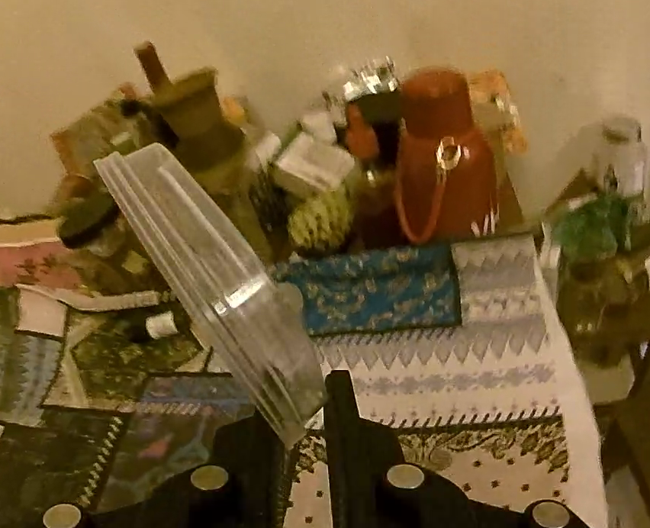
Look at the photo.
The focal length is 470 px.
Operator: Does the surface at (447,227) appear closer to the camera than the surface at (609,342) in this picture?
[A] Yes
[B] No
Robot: [A]
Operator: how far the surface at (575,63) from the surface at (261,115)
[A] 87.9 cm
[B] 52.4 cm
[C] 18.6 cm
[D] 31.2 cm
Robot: [B]
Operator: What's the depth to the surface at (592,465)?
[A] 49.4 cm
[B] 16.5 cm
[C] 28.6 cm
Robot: [C]
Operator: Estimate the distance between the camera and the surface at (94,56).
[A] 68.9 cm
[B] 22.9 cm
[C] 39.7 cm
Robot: [A]
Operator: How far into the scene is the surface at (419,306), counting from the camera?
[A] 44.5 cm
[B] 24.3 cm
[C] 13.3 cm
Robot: [A]
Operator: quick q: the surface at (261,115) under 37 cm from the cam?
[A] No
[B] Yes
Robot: [A]
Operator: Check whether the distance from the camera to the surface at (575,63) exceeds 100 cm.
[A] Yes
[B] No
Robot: [B]
